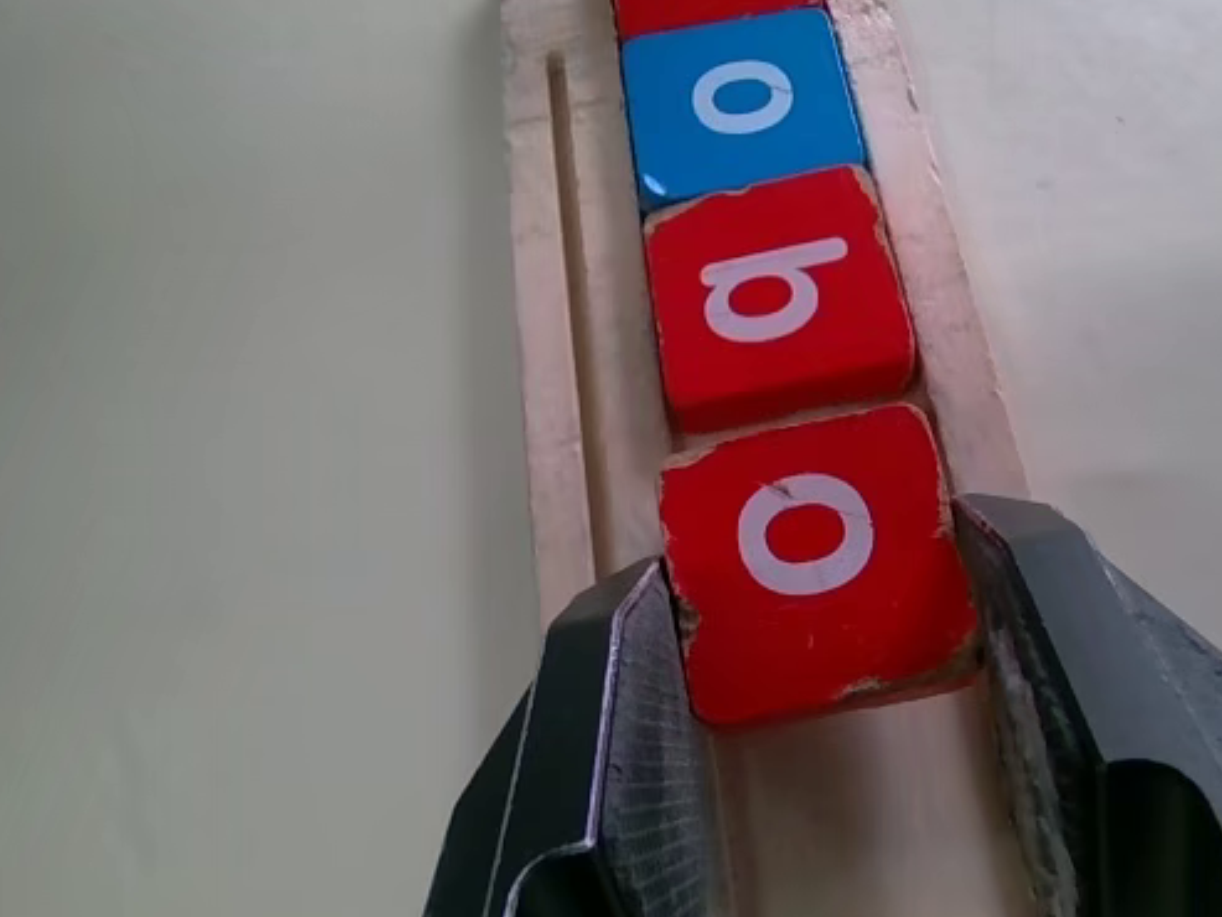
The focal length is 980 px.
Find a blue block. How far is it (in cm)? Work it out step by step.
Position in the image: (742, 102)
Edges: (631, 125), (847, 78)
Size in the image = √((847 - 631)² + (125 - 78)²) = 221 px
True size ≈ 3.0 cm
Distance = focal length · true size / size in the image = 980 · 3.0 / 221 = 13.3 cm
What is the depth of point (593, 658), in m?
0.079
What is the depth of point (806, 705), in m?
0.094
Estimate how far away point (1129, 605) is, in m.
0.073
